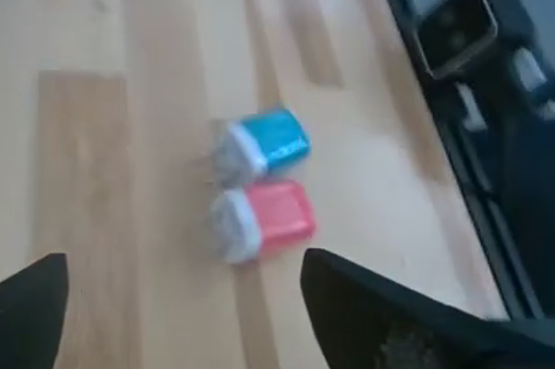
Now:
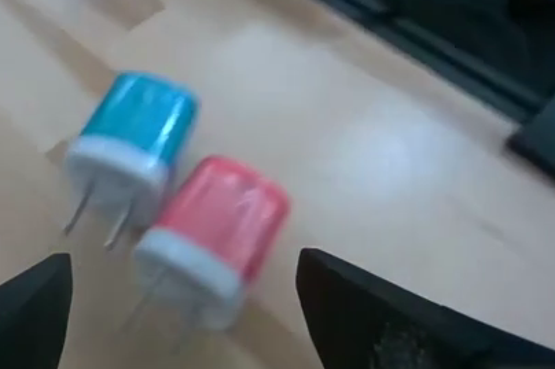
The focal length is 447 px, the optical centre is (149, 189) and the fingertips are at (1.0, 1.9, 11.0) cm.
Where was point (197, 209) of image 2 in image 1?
[267, 199]
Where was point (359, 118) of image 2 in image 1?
[404, 235]
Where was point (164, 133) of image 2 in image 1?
[278, 151]
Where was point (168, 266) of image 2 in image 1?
[232, 214]
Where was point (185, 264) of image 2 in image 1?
[241, 216]
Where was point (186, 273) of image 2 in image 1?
[239, 222]
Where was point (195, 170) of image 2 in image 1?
[281, 182]
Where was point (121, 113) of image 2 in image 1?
[266, 126]
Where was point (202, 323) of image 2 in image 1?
[225, 254]
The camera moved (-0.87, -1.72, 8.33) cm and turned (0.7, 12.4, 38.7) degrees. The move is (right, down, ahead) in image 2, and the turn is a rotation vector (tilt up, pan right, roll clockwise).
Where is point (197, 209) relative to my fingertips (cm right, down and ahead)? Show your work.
Match in image 1: (267, 199)
Lens distortion: small
Without the rotation = (267, 199) rotated by (-0.7, -12.4, -38.7) degrees = (157, 161)
Shift in y = 161 - 209 = -48 px
Pixels from centre = 161 - 189 = -28 px
Depth = (focal length * move down - pixels from centre * move ahead) / shift = (447 * (-1.72) - (-28) * 8.33) / (-48) = (-768.84 - (-233.24)) / (-48) = -535.6 / (-48) = 11.2 cm
Right of the camera = (x - centre x) * depth / focal length = (197 - 149) * 11.2 / 447 = 1.2 cm
Down from the camera = (y - centre y) * depth / focal length = (209 - 189) * 11.2 / 447 = 0.5 cm
Offset = (right, down, depth) - fingertips = (1.2, 0.5, 11.2) - (1.0, 1.9, 11.0) = (0.2, -1.4, 0.2) cm
Between the fingers? maybe
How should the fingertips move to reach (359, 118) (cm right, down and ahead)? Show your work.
Match in image 1: (404, 235)
Lens distortion: small
Without the rotation = (404, 235) rotated by (-0.7, -12.4, -38.7) degrees = (272, 111)
Shift in x = 272 - 359 = -87 px
Pixels from centre = 272 - 149 = 123 px
Depth = (focal length * move right - pixels from centre * move ahead) / shift = (447 * (-0.87) - 123 * 8.33) / (-87) = (-388.89 - 1024.59) / (-87) = -1413.48 / (-87) = 16.2 cm
Right of the camera = (x - centre x) * depth / focal length = (359 - 149) * 16.2 / 447 = 7.6 cm
Down from the camera = (y - centre y) * depth / focal length = (118 - 189) * 16.2 / 447 = -2.6 cm
Offset = (right, down, depth) - fingertips = (7.6, -2.6, 16.2) - (1.0, 1.9, 11.0) = (6.6, -4.5, 5.2) cm
Between the fingers? no
